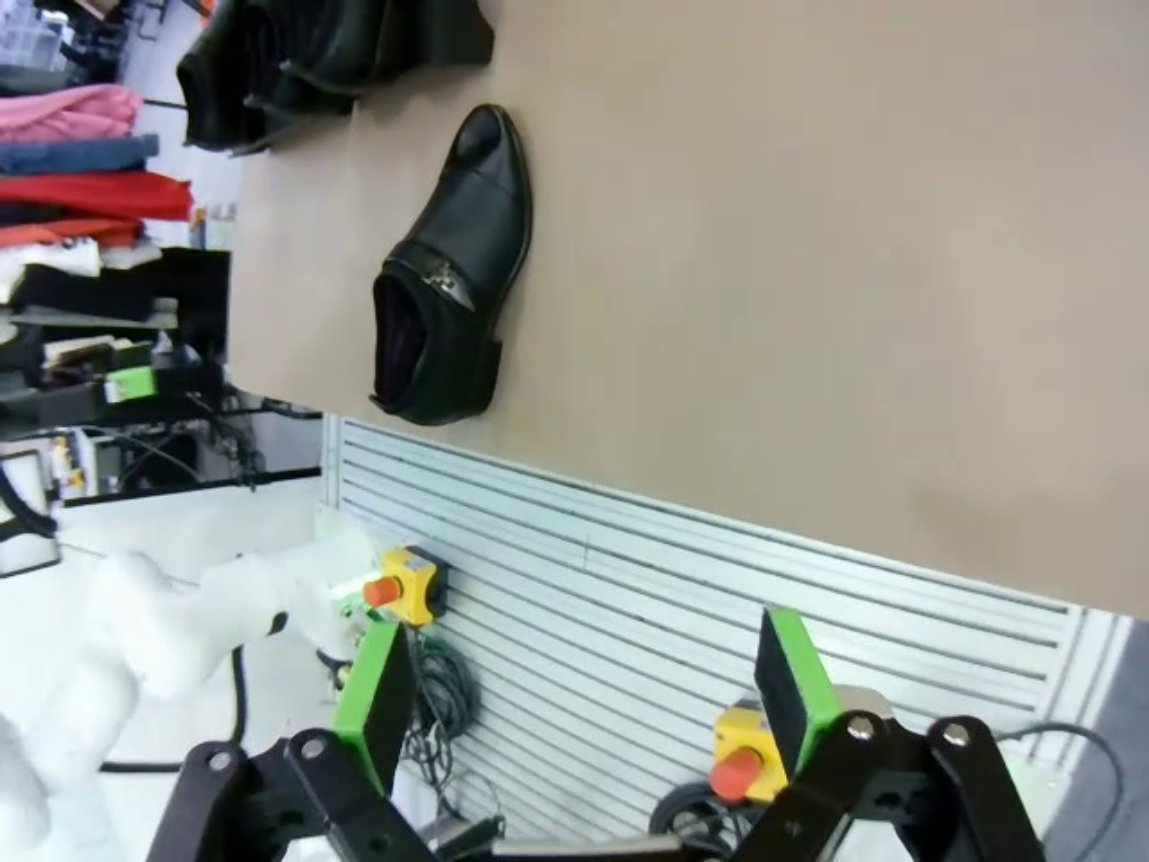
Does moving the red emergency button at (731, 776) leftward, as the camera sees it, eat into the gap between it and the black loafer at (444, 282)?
yes
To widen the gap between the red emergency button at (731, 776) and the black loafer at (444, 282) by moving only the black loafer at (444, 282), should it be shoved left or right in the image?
left
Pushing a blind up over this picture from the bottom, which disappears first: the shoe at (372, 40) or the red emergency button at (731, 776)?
the red emergency button
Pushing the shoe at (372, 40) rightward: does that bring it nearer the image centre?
yes
